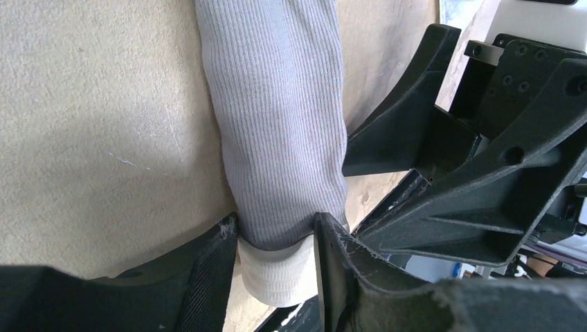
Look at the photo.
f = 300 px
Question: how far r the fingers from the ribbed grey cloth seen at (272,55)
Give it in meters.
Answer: 0.076

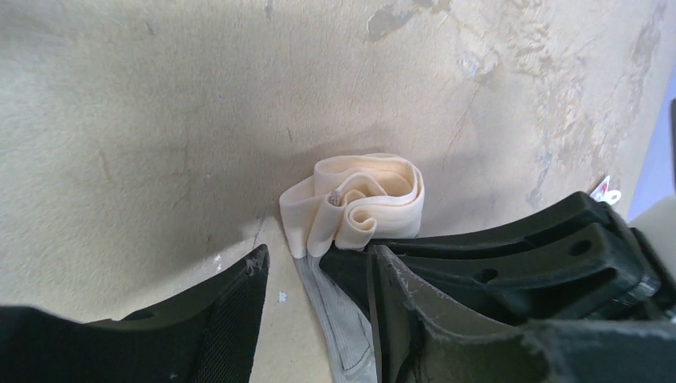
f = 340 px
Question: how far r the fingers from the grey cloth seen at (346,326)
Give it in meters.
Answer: 0.083

